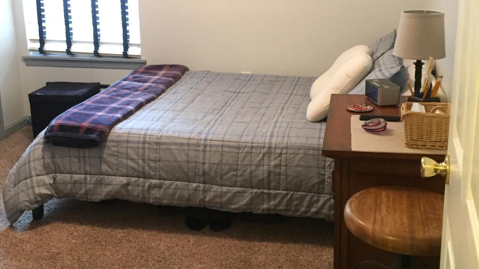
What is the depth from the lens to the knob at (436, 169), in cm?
138.1
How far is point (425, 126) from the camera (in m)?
1.87
